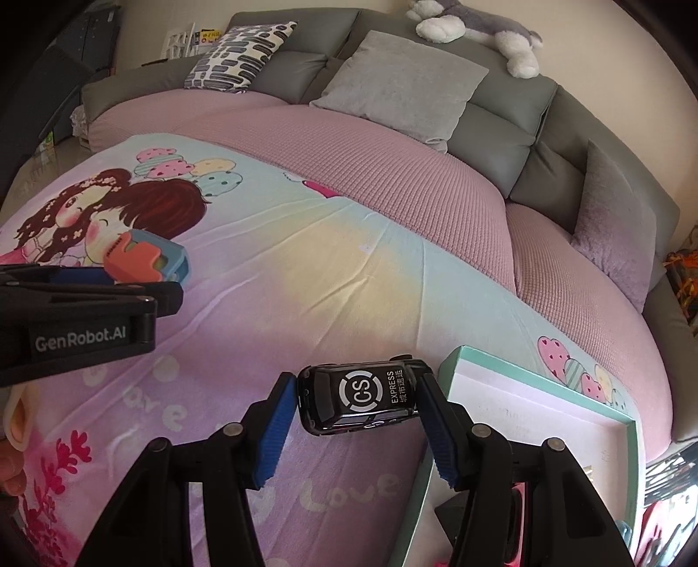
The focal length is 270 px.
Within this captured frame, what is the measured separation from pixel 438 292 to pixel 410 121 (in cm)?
57.2

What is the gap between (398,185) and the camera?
369 millimetres

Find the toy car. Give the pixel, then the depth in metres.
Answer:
(362, 401), 0.103 metres

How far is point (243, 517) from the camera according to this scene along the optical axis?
0.136 ft

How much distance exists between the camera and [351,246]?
24.2cm

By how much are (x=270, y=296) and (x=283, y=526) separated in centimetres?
15.1

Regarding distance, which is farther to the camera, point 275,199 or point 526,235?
point 526,235

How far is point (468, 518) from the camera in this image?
42mm

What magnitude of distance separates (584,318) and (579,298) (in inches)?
1.56

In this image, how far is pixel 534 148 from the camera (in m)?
0.610

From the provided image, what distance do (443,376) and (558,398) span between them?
0.404 ft

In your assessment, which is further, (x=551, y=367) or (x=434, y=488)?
(x=551, y=367)

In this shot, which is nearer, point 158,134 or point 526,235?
point 158,134

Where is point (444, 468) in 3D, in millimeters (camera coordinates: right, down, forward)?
(29, 51, 71)

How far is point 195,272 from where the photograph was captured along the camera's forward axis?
0.179m

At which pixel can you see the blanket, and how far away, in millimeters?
[306, 279], 205 millimeters

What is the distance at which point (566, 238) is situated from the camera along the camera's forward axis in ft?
1.758

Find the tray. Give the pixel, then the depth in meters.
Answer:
[545,393], 0.173 meters

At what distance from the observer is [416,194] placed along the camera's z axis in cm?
36.9

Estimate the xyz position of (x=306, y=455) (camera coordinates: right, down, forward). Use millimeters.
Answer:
(-26, 82, 131)
